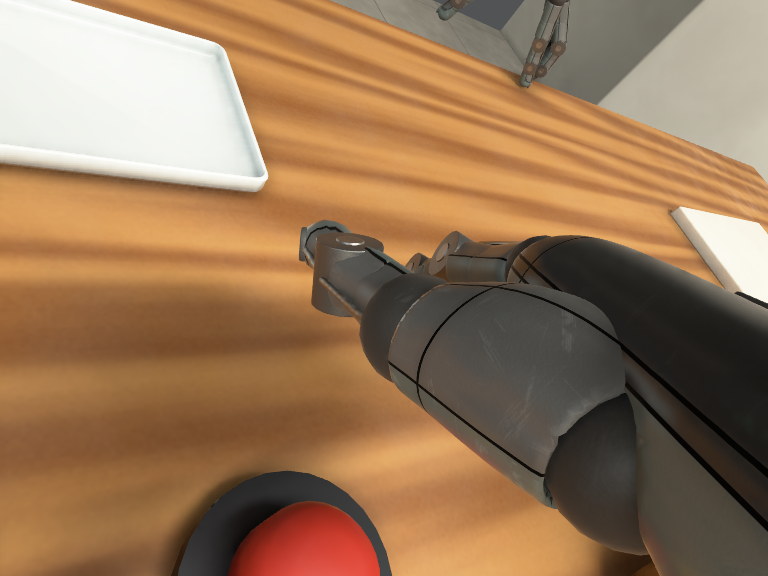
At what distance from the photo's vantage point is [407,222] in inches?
16.25

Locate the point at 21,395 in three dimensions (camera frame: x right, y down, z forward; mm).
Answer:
(-139, 41, 209)

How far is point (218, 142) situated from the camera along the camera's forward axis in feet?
1.131

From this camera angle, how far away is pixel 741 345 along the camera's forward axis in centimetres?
7.3

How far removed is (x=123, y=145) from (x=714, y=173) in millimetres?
1115

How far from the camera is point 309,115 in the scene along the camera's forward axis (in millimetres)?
422

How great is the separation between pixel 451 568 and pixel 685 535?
23.0 cm

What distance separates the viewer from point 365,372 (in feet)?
1.011

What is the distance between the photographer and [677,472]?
0.068 meters

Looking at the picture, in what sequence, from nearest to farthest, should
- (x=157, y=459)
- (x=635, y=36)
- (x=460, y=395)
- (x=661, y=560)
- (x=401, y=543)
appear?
(x=661, y=560) < (x=460, y=395) < (x=157, y=459) < (x=401, y=543) < (x=635, y=36)

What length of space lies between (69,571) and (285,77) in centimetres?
36.3

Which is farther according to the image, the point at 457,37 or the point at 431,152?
the point at 457,37

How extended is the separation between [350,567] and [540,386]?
146 mm

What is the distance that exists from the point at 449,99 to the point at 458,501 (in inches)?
16.90

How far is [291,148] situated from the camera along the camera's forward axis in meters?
0.387

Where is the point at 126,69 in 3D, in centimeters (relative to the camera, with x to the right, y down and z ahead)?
(-15.9, -13.5, 33.7)

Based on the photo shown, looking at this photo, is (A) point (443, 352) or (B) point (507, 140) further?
(B) point (507, 140)

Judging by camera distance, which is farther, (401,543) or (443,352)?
(401,543)

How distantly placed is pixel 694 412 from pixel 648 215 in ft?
2.391

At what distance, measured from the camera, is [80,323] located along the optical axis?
0.777 feet

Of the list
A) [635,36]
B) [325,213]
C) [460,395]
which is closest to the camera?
[460,395]

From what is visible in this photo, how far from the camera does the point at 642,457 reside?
2.92 inches

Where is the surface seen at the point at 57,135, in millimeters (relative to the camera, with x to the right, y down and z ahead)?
(-168, -79, 282)
